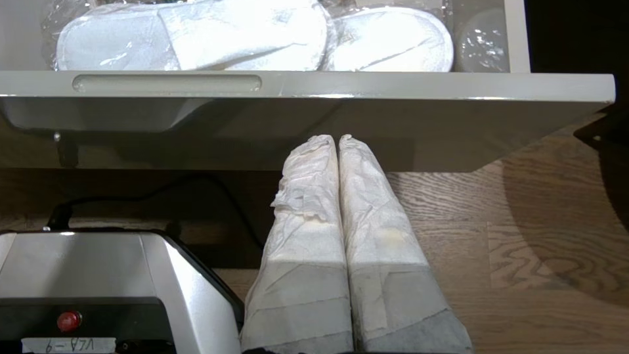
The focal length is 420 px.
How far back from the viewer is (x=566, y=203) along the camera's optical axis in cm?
83.5

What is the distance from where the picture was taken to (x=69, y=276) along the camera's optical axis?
56.7cm

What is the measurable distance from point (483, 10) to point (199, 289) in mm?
474

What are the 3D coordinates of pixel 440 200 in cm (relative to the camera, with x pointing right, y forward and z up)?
(24.4, 83.3, -4.6)

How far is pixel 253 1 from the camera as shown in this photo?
41.8cm

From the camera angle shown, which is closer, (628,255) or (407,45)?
(407,45)

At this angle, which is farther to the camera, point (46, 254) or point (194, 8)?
point (46, 254)

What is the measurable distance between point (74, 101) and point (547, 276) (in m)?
0.83

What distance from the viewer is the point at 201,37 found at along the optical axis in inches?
16.15

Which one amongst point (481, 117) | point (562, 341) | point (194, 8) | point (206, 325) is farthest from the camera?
point (562, 341)

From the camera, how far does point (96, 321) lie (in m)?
0.56

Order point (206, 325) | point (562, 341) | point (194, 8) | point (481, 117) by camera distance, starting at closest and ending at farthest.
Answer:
point (481, 117)
point (194, 8)
point (206, 325)
point (562, 341)

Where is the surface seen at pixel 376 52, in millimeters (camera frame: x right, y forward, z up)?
(65, 449, 132)

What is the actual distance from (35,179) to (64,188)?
0.07 m

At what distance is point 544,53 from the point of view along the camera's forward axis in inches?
35.55

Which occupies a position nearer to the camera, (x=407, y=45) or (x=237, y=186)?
(x=407, y=45)

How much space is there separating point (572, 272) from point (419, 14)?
624mm

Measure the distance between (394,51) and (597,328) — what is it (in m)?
0.69

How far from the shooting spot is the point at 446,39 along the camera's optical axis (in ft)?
1.47

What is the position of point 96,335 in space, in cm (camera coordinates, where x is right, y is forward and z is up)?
(-29.3, 55.6, -21.3)

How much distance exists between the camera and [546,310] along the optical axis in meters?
0.79

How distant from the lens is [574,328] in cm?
79.1

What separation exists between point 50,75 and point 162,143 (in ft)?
0.36
